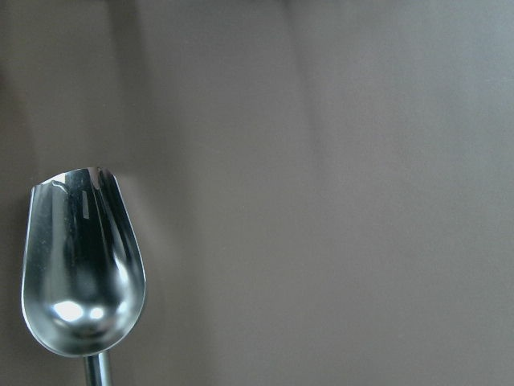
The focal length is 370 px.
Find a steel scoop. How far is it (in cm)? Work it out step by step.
Pixel: (84, 283)
Opposite edges: (83, 169), (83, 356)
Apparent span = 356 − 169 = 187 px
Actual span ≈ 14.8 cm
Distance from the camera = focal length × actual span ÷ apparent span = 370 × 14.8 ÷ 187 = 29.3 cm
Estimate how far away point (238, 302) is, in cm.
32.8
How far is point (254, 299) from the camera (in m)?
0.328
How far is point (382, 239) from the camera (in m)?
0.329
